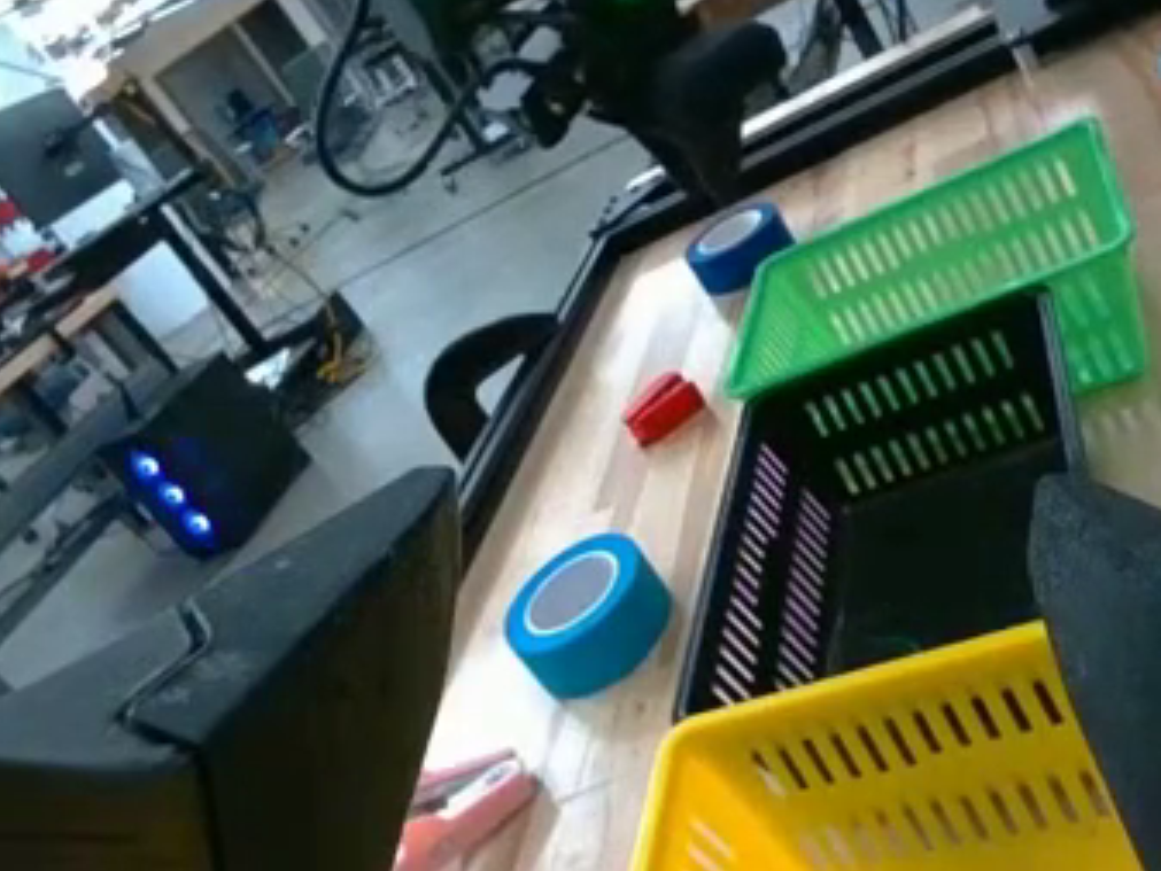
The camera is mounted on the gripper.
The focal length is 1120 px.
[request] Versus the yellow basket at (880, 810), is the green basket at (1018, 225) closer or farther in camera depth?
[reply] farther
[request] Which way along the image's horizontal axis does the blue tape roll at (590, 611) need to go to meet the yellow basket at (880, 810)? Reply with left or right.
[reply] right
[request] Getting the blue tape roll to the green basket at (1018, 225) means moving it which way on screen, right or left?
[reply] right
